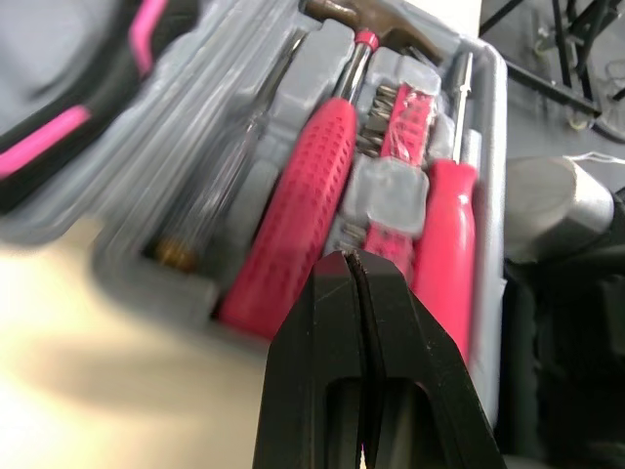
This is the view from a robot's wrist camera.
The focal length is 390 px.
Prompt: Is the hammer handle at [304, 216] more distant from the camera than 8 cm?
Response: yes

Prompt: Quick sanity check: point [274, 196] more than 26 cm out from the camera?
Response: no

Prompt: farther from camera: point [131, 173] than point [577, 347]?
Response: no

